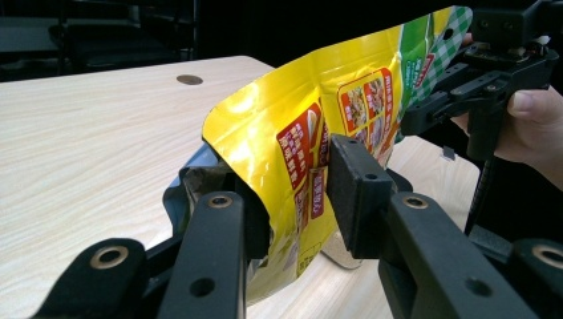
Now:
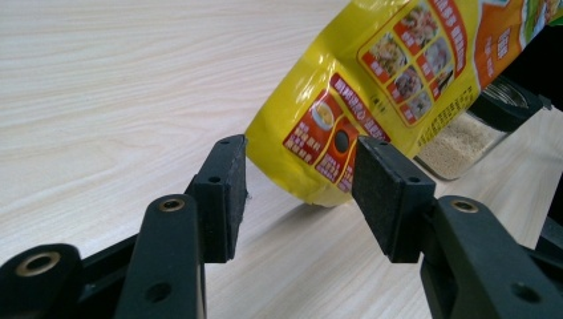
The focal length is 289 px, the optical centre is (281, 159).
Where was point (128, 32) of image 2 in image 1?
[21, 167]
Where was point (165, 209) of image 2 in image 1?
on the gripper
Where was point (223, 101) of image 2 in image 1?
[119, 229]
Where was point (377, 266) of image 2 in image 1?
out of view
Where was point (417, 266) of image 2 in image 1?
out of view
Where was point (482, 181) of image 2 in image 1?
hidden
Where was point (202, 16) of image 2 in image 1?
[110, 130]
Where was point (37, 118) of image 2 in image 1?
out of view
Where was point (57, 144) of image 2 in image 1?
out of view
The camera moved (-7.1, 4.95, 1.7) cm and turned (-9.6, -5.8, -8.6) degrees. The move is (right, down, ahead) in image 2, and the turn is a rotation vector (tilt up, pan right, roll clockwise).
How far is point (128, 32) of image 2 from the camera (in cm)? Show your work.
Same point in image 1: (21, 167)
Lens distortion: small
Without the rotation = (21, 167) rotated by (9.6, 5.8, 8.6) degrees = (70, 85)
Shift in x = 70 - 128 = -58 px
Pixels from centre = 70 - 281 = -211 px
Depth = (focal length × move right - pixels from centre × move ahead) / shift = (289 × (-7.1) - (-211) × 1.7) / (-58) = (-2051.9 - (-358.7)) / (-58) = -1693.2 / (-58) = 29.2 cm
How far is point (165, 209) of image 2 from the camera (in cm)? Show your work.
Same point in image 1: it moves with the camera, so can't triangulate
Depth ≈ 7.0 cm
